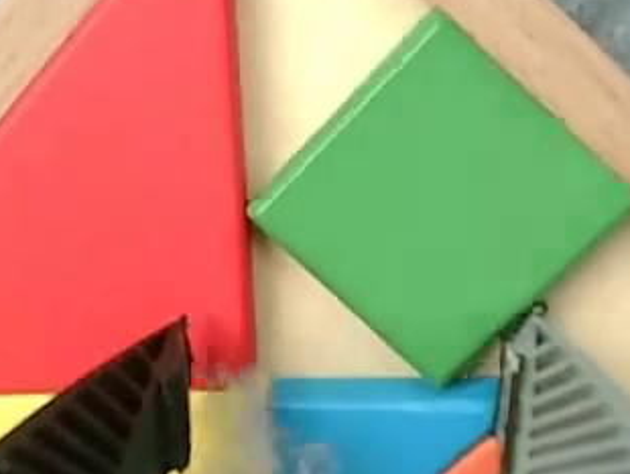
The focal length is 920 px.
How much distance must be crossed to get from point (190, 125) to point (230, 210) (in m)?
0.012

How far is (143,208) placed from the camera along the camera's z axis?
11.9 centimetres

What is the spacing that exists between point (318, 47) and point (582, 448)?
0.058m

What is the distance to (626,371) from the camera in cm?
13.3

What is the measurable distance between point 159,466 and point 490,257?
0.164 ft

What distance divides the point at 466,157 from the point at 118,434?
2.14 inches

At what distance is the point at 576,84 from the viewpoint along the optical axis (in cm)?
11.5

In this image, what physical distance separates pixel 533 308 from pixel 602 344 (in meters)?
0.014

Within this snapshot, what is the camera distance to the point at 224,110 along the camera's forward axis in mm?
116

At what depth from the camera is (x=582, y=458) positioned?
0.098 meters

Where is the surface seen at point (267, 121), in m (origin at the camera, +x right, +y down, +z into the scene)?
(-0.006, -0.016, 0.123)

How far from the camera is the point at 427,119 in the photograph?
4.57 inches

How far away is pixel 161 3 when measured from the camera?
112 mm

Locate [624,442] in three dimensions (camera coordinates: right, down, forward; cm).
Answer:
(3.2, 2.1, 10.0)

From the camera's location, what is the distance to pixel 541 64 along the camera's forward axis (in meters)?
0.114

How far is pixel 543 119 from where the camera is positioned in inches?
4.58

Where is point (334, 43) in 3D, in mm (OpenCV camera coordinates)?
(2, -25, 119)
